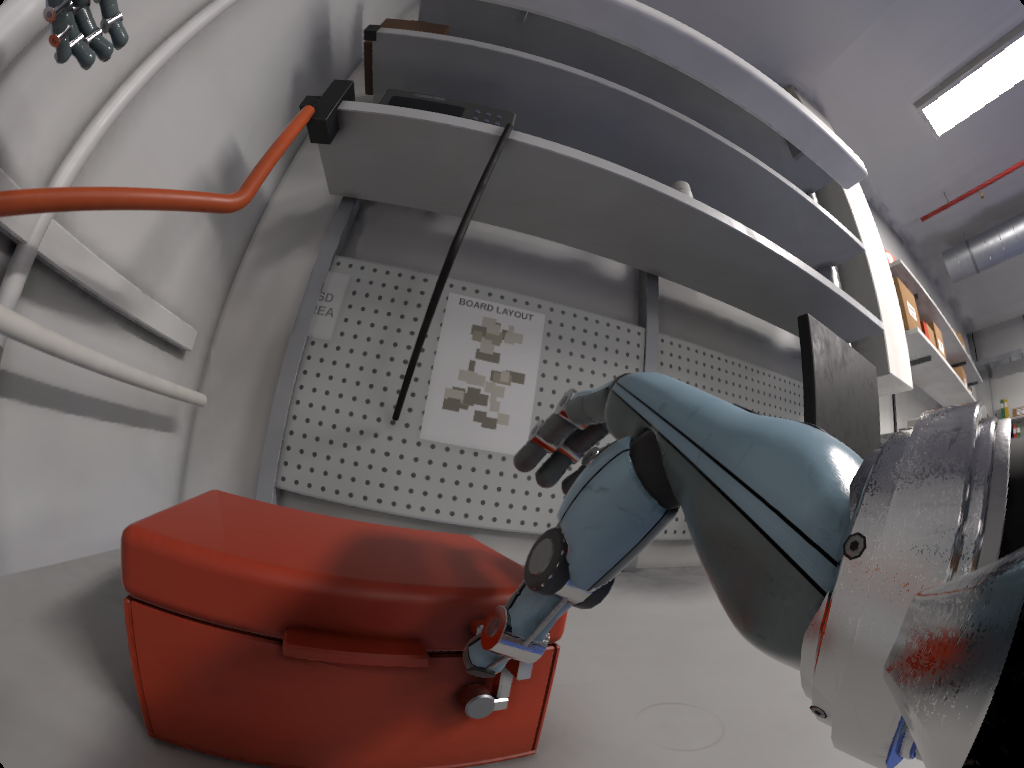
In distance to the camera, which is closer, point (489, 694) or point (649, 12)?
point (489, 694)

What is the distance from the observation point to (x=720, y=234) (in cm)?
66.0

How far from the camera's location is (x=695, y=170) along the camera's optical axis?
82.5 cm

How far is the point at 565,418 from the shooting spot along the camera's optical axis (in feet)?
0.683

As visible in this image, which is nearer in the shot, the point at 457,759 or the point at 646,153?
the point at 457,759

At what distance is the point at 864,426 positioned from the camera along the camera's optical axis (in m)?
0.618

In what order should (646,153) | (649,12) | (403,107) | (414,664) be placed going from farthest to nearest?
(646,153), (649,12), (403,107), (414,664)

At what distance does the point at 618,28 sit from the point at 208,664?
114.3cm

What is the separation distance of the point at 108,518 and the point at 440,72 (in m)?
1.076

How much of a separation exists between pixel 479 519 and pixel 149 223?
2.478 feet

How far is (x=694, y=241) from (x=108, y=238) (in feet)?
3.344

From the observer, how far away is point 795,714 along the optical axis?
0.517 ft

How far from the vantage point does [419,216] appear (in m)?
0.799

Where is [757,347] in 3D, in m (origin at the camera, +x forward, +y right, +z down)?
(0.980, 0.732, -0.109)

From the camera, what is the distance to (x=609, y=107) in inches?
27.62

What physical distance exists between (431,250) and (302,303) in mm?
298

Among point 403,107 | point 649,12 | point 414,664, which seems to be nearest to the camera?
point 414,664

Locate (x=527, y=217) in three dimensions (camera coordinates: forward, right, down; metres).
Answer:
(0.742, 0.032, -0.344)

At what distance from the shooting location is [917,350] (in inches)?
40.78

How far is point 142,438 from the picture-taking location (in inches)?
16.96

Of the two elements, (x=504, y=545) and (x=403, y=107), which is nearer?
(x=403, y=107)

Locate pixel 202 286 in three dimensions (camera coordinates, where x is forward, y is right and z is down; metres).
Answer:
(0.553, -0.595, -0.187)

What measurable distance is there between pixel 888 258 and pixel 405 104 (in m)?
1.987
